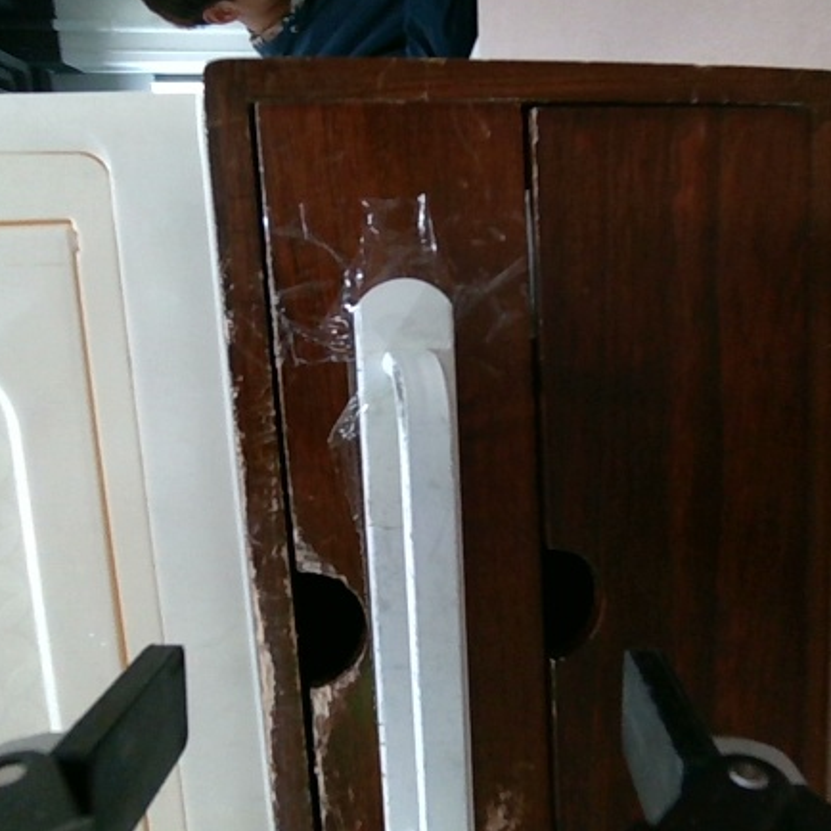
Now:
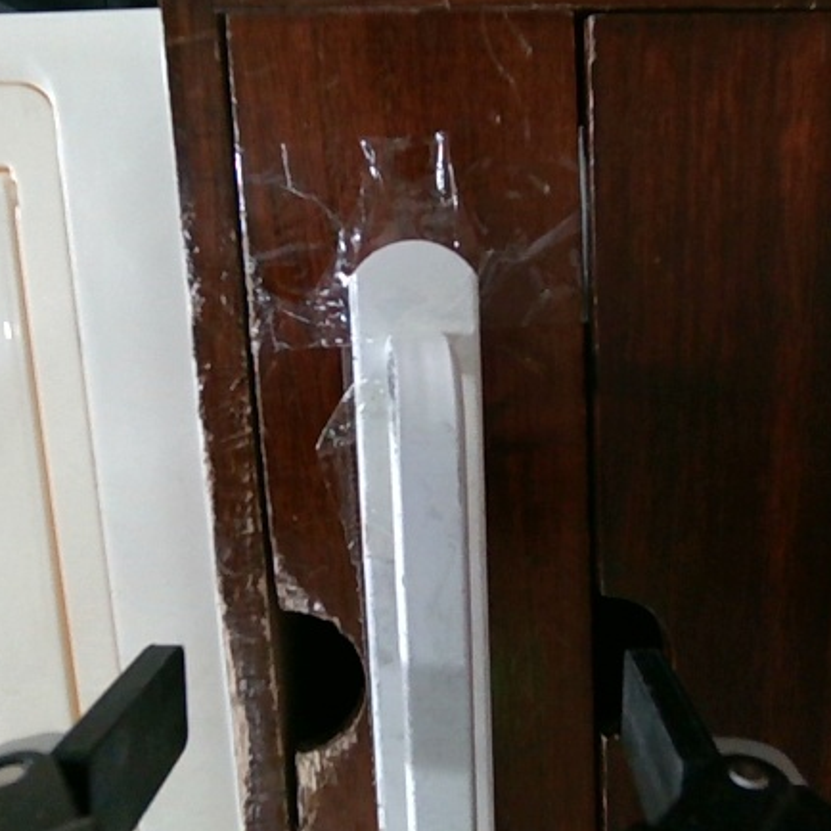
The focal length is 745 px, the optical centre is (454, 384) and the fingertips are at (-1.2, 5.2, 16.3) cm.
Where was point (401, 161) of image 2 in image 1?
[392, 217]
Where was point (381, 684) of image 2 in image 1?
[382, 626]
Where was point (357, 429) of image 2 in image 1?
[360, 425]
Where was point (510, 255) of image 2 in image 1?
[476, 288]
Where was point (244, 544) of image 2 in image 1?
[270, 520]
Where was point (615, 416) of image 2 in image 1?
[556, 409]
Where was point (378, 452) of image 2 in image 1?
[378, 443]
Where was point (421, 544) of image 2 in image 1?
[424, 508]
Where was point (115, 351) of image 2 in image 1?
[160, 368]
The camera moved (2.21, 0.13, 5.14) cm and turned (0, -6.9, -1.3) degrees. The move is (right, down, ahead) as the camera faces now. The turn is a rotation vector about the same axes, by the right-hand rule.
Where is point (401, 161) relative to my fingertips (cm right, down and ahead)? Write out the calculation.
Match in image 1: (392, 217)
Lens distortion: small
Corrected for the turn = (392, 217) rotated by (0, 6.9, 1.3) degrees = (486, 217)
Parallax in x = 486 - 401 = 85 px
Pixels from centre = 486 - 454 = 32 px
Depth = (focal length · move right - pixels from centre · move ahead) / parallax = (745 · 2.21 - 32 · 5.14) / 85 = (1646.45 - 164.48) / 85 = 1481.97 / 85 = 17.4 cm
Right of the camera = (x - centre x) · depth / focal length = (401 - 454) · 17.4 / 745 = -1.2 cm
Down from the camera = (y - centre y) · depth / focal length = (161 - 384) · 17.4 / 745 = -5.2 cm
Offset = (right, down, depth) - fingertips = (-1.2, -5.2, 17.4) - (-1.2, 5.2, 16.3) = (0.0, -10.4, 1.1) cm
Between the fingers? no
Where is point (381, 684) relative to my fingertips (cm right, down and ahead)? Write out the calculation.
Match in image 1: (382, 626)
Lens distortion: small
Corrected for the turn = (382, 626) rotated by (0, 6.9, 1.3) degrees = (466, 624)
Parallax in x = 466 - 381 = 85 px
Pixels from centre = 466 - 454 = 12 px
Depth = (focal length · move right - pixels from centre · move ahead) / parallax = (745 · 2.21 - 12 · 5.14) / 85 = (1646.45 - 61.68) / 85 = 1584.77 / 85 = 18.6 cm
Right of the camera = (x - centre x) · depth / focal length = (381 - 454) · 18.6 / 745 = -1.8 cm
Down from the camera = (y - centre y) · depth / focal length = (684 - 384) · 18.6 / 745 = 7.5 cm
Offset = (right, down, depth) - fingertips = (-1.8, 7.5, 18.6) - (-1.2, 5.2, 16.3) = (-0.6, 2.3, 2.3) cm
Between the fingers? no
